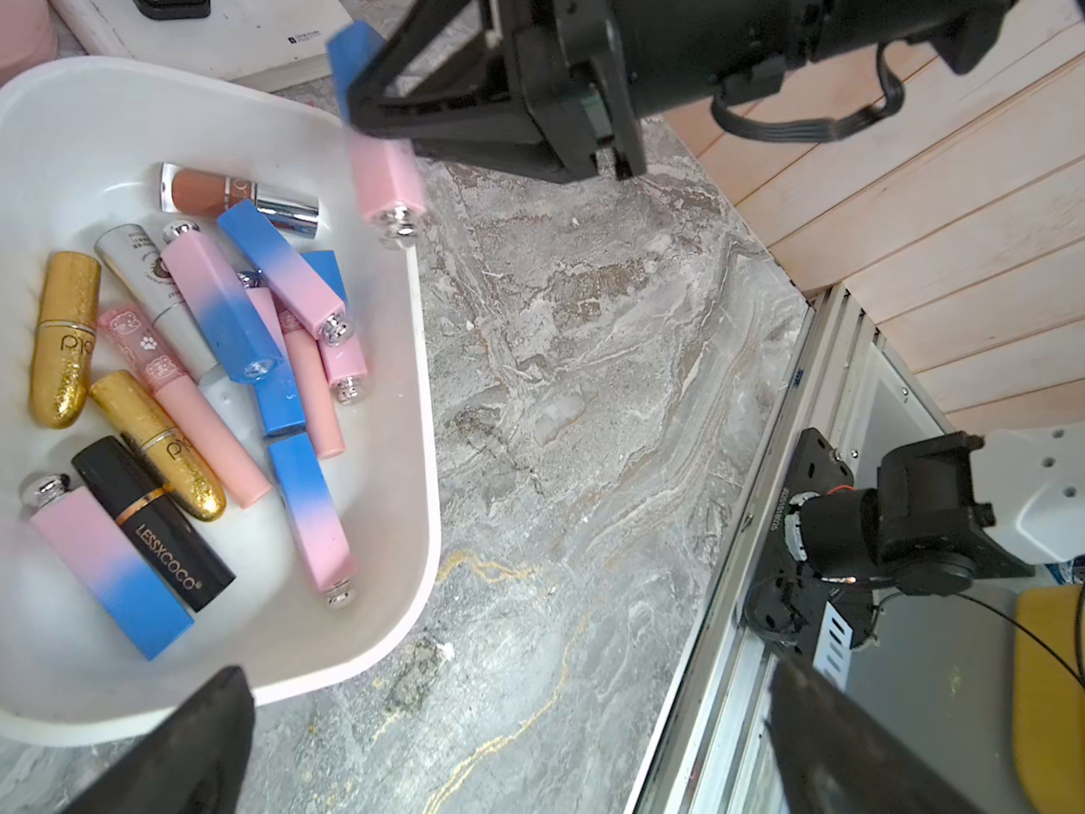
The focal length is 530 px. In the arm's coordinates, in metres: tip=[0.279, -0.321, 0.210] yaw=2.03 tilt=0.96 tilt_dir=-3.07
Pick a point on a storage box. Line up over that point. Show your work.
Storage box: pixel (31, 664)
Going straight down, the gripper lands at: (348, 646)
Gap right in the picture ≈ -0.103 m
Gap up in the picture ≈ -0.005 m
Picture right, in the arm's axes = (cos(yaw), sin(yaw)) = (cos(2.03), sin(2.03)) = (-0.443, 0.896)
Picture up, in the arm's axes = (-sin(yaw), cos(yaw)) = (-0.896, -0.443)
Move = gap right × picture right + gap up × picture up = -0.103 × (-0.443, 0.896) + (-0.005) × (-0.896, -0.443) = (0.050, -0.090) m
Target = tip + move = (0.279, -0.321) + (0.050, -0.090) = (0.329, -0.411) m
Distance to move = √(0.050² + (-0.090)²) = 0.103 m
Lined up already (within 0.02 m)? 0.103 ≥ 0.02, so no
